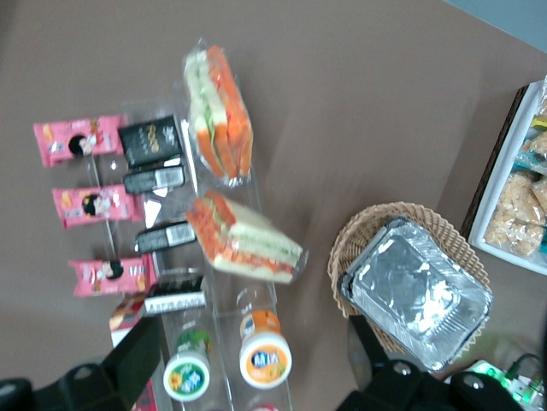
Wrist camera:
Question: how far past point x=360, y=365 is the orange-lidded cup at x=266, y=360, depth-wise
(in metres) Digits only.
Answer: 0.224

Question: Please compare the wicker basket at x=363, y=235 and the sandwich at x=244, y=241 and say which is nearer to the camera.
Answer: sandwich

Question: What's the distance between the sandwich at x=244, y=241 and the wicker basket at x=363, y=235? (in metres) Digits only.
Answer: 0.282

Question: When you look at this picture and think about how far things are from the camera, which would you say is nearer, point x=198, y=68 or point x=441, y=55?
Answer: point x=198, y=68

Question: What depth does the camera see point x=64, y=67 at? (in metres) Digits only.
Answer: 0.504

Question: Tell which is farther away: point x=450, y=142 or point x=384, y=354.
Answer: point x=450, y=142

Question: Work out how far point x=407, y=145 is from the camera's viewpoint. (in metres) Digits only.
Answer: 0.579

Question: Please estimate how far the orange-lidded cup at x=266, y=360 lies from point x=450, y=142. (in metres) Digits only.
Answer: 0.491

